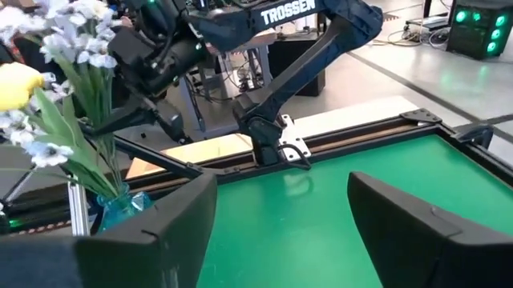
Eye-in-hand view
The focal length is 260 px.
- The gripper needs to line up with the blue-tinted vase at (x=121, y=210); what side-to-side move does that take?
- Left by 8.5 inches.
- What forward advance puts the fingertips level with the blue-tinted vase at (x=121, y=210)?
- 9.3 inches.
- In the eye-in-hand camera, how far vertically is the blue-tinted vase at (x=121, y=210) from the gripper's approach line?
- Down by 7.1 inches.
